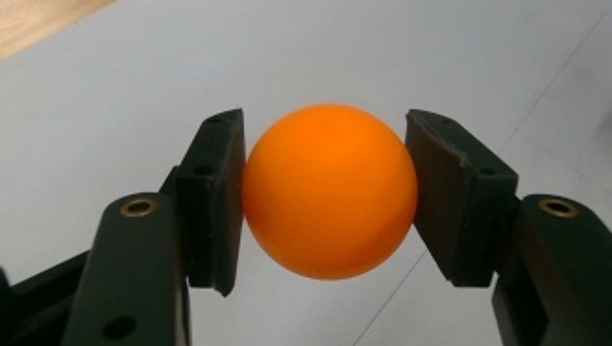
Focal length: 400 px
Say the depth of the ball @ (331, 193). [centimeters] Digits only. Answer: 9.5
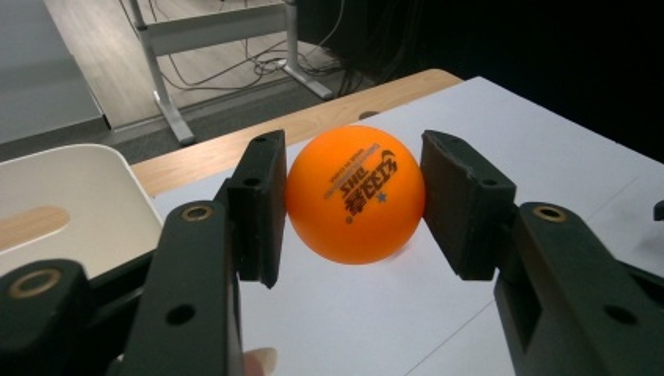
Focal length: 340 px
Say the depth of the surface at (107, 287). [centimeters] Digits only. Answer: 7.0
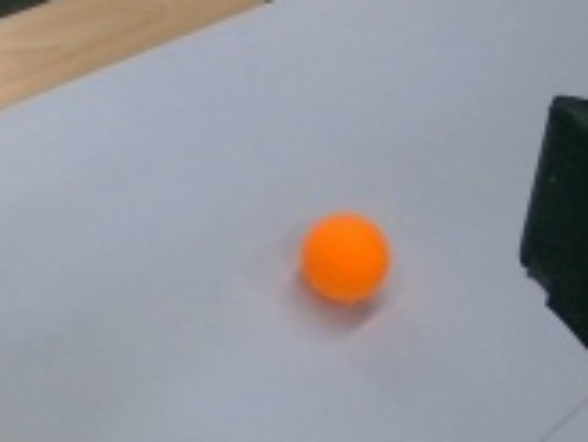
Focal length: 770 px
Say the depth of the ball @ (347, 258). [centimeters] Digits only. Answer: 34.8
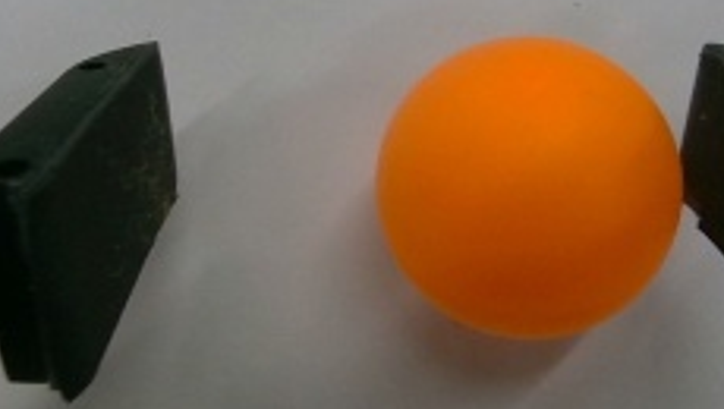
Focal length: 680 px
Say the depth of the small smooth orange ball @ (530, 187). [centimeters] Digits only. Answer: 7.6
